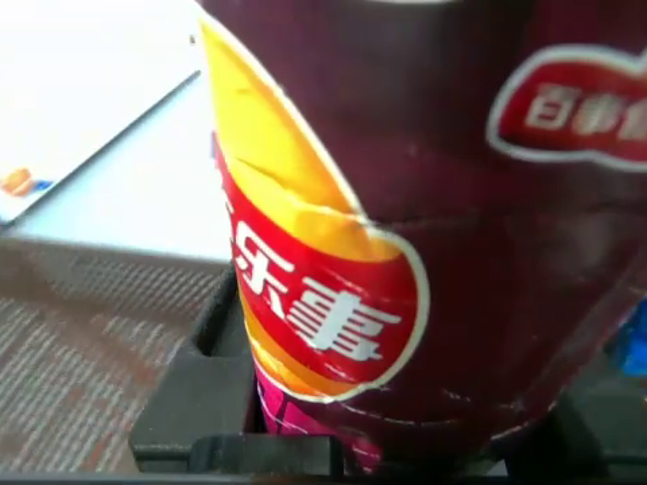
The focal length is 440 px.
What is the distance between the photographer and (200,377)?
83mm

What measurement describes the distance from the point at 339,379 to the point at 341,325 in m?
0.01

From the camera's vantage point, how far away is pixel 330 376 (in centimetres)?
6.3

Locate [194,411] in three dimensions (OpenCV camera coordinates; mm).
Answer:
(-22, 30, 77)

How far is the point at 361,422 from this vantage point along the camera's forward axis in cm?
6.8

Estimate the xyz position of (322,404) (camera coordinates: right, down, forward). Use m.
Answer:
(0.000, 0.025, 0.068)

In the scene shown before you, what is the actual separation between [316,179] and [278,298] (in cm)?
2.0

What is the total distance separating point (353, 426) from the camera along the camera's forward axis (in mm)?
69

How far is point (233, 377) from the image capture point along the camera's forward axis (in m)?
0.08

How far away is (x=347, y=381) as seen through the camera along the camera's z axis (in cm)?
6.3

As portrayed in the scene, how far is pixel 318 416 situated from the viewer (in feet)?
0.23

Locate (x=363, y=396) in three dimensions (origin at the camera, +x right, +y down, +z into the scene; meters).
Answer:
(0.006, 0.023, 0.064)

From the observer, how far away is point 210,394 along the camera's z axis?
3.15 inches

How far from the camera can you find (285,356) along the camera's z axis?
0.07 m
